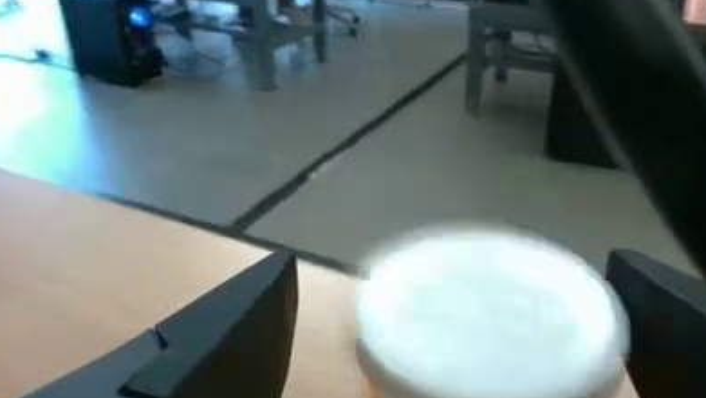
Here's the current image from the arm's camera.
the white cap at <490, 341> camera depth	9 centimeters
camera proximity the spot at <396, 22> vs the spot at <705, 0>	the spot at <705, 0>
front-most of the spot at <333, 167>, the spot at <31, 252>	the spot at <31, 252>
